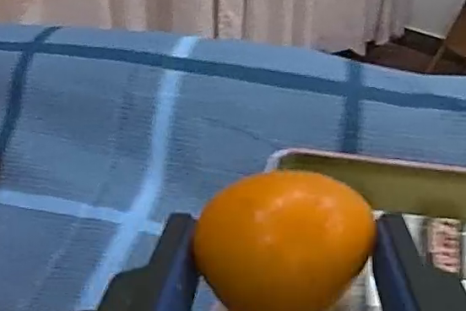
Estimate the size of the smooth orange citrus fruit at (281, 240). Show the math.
Physical span ~ 3.6 cm
Endpoints: (222, 301), (340, 182)
Span in the image = sqrt((340 - 222)**2 + (301 - 182)**2) = 168 px
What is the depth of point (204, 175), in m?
0.278
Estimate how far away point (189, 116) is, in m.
0.289
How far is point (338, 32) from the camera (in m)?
2.200
